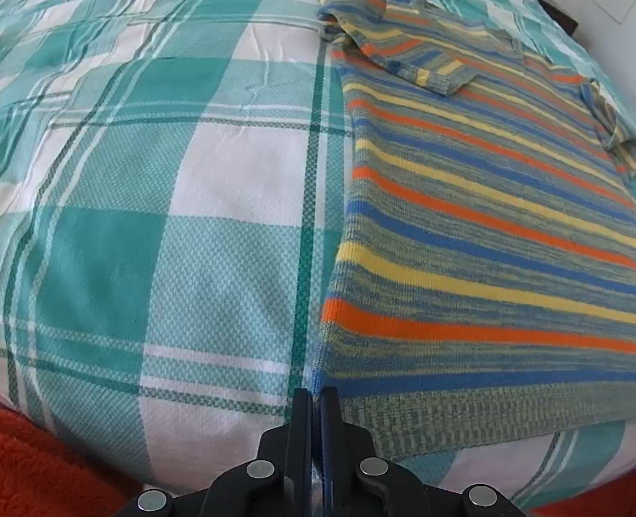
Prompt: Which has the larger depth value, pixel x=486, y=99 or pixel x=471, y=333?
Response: pixel x=486, y=99

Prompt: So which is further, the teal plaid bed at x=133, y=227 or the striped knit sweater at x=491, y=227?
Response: the striped knit sweater

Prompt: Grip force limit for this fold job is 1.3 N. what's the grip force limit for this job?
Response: The grip force limit is 1.3 N.

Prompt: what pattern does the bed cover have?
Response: green and white plaid

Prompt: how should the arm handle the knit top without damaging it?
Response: Grip the hem gently and move slowly so the knit doesn't snag or stretch.

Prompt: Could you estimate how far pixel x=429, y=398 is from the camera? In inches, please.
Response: 6 inches

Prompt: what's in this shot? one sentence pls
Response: A gripper is at the edge of a striped knit sweater laid out on a green and white plaid bed cover.

